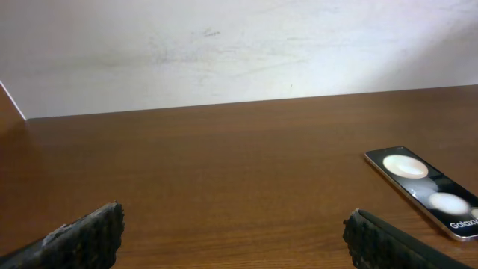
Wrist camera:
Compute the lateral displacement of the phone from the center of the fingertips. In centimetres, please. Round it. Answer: right by 25
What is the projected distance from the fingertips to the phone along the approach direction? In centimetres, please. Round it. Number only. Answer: 17
